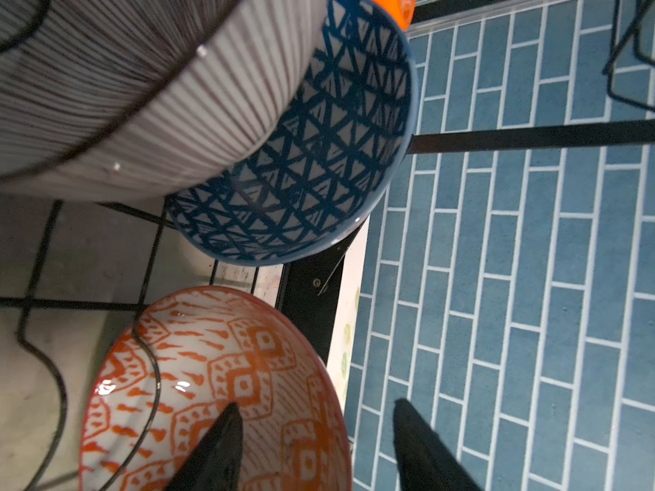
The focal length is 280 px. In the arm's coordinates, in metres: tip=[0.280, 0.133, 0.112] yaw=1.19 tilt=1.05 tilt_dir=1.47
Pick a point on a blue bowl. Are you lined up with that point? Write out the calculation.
Blue bowl: pixel (310, 170)
Going straight down, the gripper lands at: (180, 352)
Offset right in the image ≈ 0.071 m
Offset up in the image ≈ 0.079 m
Image right, in the arm's axes = (cos(yaw), sin(yaw)) = (cos(1.19), sin(1.19)) = (0.372, 0.928)
Image up, in the arm's axes = (-sin(yaw), cos(yaw)) = (-0.928, 0.372)
Move = offset right × image right + offset up × image up = 0.071 × (0.372, 0.928) + 0.079 × (-0.928, 0.372) = (-0.047, 0.095) m
Target = tip + move = (0.280, 0.133) + (-0.047, 0.095) = (0.233, 0.228) m
Length of the move = √((-0.047)² + 0.095²) = 0.106 m
Lined up (within 0.02 m)? 0.106 ≥ 0.02, so no
